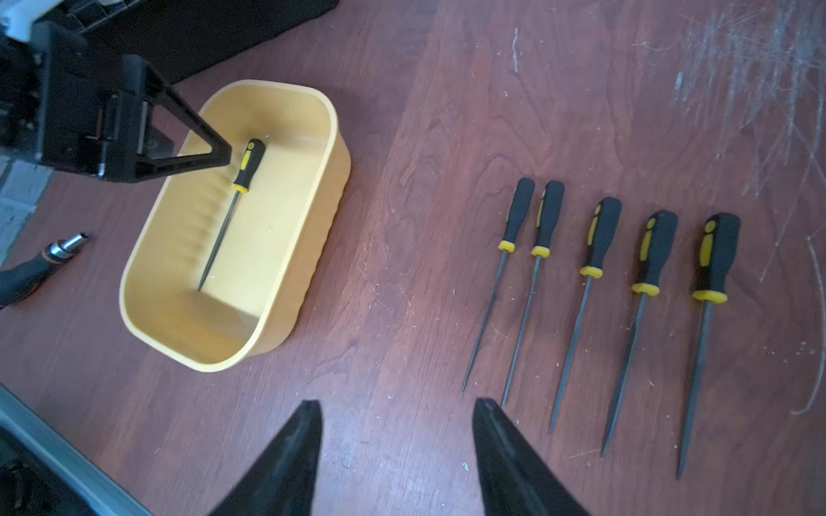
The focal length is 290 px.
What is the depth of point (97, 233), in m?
0.377
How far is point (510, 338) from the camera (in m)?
0.238
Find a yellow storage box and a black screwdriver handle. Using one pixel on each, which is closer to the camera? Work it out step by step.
Yellow storage box: pixel (210, 327), depth ≈ 29.8 cm
Black screwdriver handle: pixel (721, 230), depth ≈ 20.8 cm
Depths: 20.8 < 29.8
Closer: black screwdriver handle
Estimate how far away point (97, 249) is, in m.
0.371
